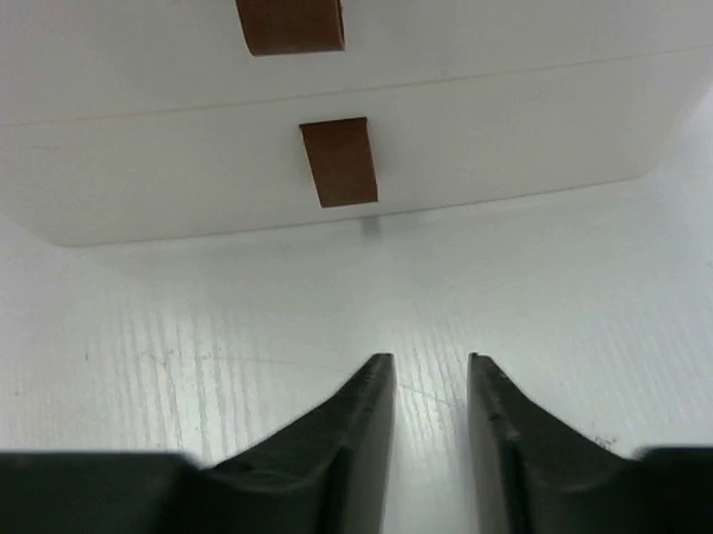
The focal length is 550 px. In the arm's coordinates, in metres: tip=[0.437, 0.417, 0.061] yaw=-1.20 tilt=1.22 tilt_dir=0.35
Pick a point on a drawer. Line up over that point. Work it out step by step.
Drawer: at (95, 35)
Spot straight below the gripper: (424, 399)
Gap right in the image ≈ -0.079 m
Gap up in the image ≈ 0.068 m
Image right, in the arm's axes = (cos(yaw), sin(yaw)) = (cos(-1.20), sin(-1.20)) = (0.362, -0.932)
Image up, in the arm's axes = (-sin(yaw), cos(yaw)) = (0.932, 0.362)
Move = gap right × image right + gap up × image up = -0.079 × (0.362, -0.932) + 0.068 × (0.932, 0.362) = (0.035, 0.098) m
Goal = tip + move = (0.437, 0.417) + (0.035, 0.098) = (0.472, 0.515) m
Distance to move = √(0.035² + 0.098²) = 0.104 m
Lined up before moving (within 0.02 m)? 0.104 ≥ 0.02, so no
